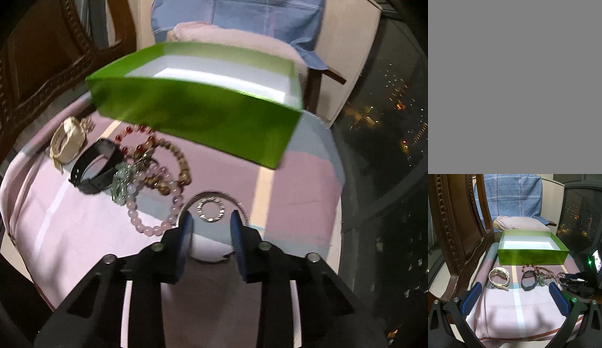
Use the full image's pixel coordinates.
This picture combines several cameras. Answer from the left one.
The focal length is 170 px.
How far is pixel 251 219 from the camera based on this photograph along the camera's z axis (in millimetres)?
134

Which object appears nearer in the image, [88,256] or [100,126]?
[88,256]

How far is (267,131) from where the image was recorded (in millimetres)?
132

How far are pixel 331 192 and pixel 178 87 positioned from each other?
192 mm

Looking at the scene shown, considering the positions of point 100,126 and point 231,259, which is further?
point 100,126

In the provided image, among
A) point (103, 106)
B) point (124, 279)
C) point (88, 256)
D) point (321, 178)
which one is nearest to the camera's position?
point (124, 279)

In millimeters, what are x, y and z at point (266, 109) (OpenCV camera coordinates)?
(43, -50, 116)

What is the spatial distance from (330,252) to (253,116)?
2.322 feet

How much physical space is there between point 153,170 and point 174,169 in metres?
0.021

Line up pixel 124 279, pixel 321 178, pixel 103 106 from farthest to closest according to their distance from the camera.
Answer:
pixel 103 106 → pixel 321 178 → pixel 124 279

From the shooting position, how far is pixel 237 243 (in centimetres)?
9.2

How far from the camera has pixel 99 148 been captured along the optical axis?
0.150 m

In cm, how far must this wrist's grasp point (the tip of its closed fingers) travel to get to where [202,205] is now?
1.6

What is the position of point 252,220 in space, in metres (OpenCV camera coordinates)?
(0.034, 0.040, 0.133)

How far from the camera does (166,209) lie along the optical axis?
13.5cm

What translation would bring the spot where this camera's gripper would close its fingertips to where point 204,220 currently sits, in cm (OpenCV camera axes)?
(-0.7, 0.2, 0.3)

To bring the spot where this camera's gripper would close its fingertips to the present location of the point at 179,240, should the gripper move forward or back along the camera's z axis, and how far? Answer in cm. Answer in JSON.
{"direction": "back", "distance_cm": 4.3}

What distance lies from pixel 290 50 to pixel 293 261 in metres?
0.514

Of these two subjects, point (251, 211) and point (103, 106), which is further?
point (103, 106)

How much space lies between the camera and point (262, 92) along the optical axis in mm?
257

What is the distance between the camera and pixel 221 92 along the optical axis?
0.119m

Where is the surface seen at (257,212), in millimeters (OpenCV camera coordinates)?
(40, 33, 139)

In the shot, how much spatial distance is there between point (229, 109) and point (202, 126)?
37 millimetres

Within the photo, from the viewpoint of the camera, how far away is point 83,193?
13.7 centimetres

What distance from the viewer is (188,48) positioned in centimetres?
26.4

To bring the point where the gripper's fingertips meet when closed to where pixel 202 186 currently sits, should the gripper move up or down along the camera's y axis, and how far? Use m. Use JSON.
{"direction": "up", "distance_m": 0.025}

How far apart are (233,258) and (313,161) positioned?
144 mm
